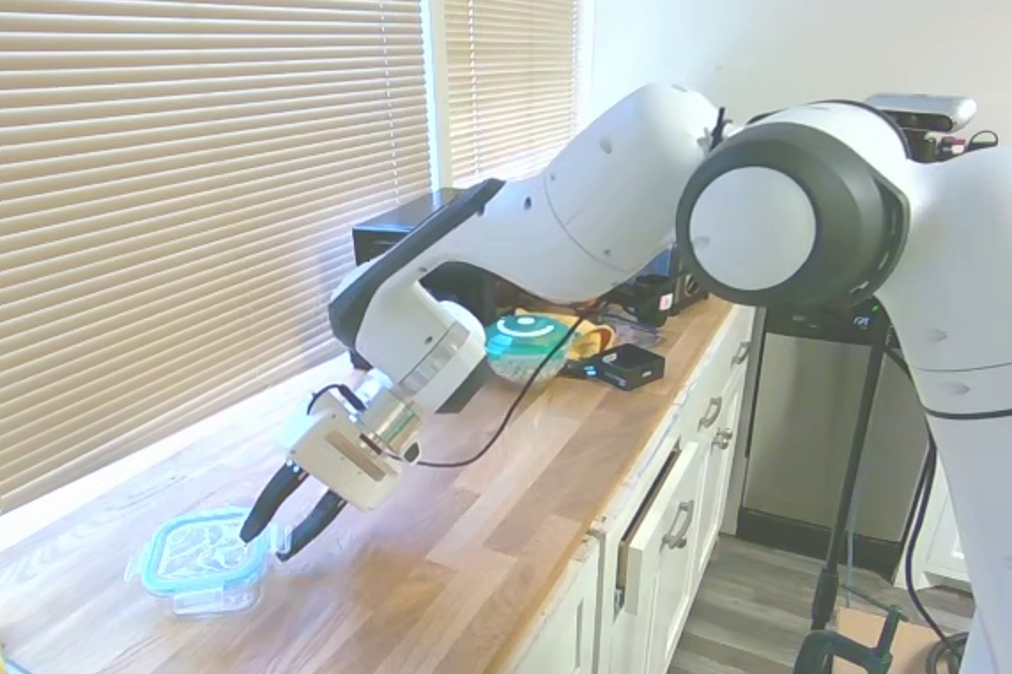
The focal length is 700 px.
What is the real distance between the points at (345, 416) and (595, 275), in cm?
32.8
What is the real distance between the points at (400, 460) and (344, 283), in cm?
24.8
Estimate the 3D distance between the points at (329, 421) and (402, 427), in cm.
9.0
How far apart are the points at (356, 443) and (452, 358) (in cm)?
16.8
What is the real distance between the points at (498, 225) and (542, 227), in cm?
4.2
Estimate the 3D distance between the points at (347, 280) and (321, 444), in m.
0.177
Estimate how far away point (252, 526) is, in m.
0.753
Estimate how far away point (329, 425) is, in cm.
73.8
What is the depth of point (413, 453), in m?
0.849
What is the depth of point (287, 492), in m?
0.755
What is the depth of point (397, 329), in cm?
68.6
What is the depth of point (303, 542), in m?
0.819
